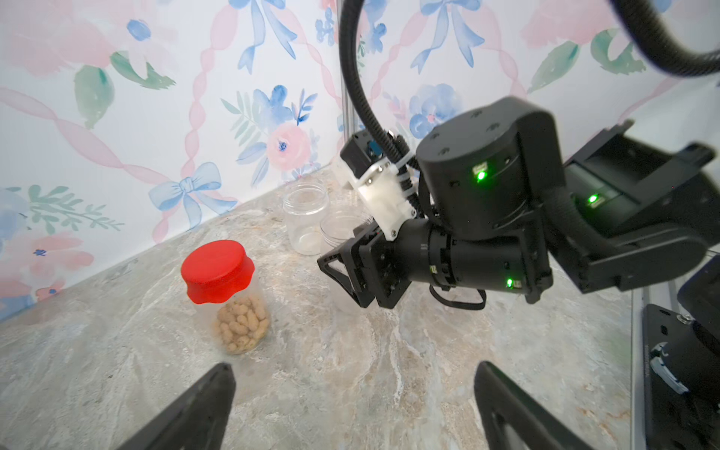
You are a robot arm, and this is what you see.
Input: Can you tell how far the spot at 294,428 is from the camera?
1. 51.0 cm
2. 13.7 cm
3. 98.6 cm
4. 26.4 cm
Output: 4.
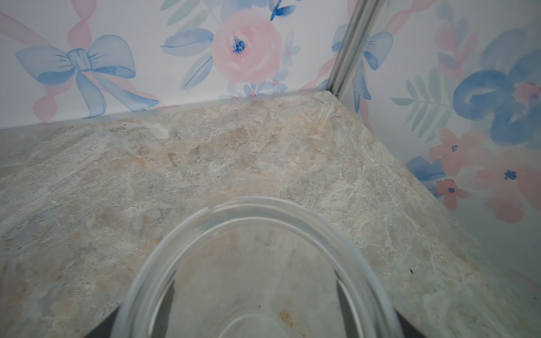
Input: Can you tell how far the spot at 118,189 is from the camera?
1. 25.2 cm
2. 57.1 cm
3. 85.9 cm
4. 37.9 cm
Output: 1.
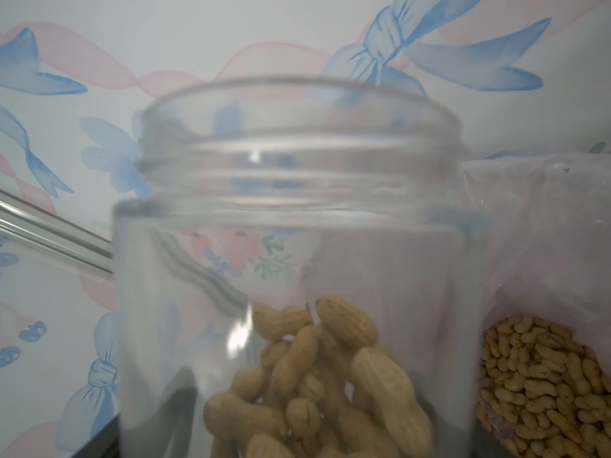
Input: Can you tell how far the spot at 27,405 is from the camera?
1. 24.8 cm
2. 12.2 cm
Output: 1.
